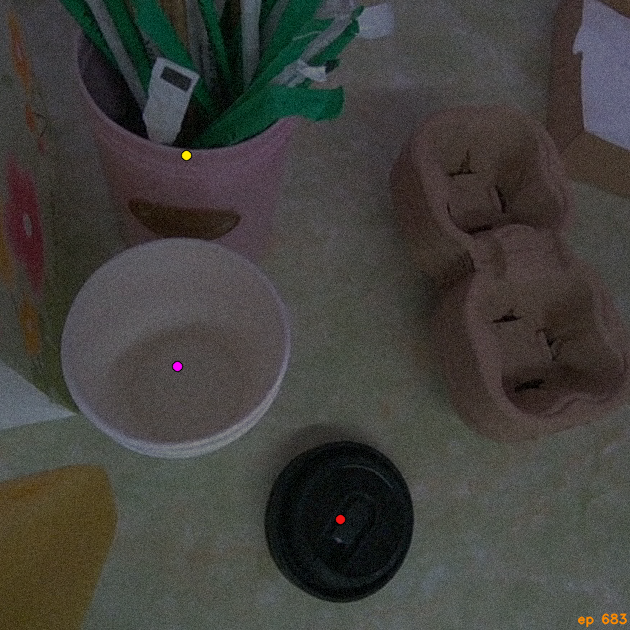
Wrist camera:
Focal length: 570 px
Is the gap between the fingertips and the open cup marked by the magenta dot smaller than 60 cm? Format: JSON {"answer": true}
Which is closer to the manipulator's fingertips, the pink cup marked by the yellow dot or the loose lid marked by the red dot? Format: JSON {"answer": "pink cup"}
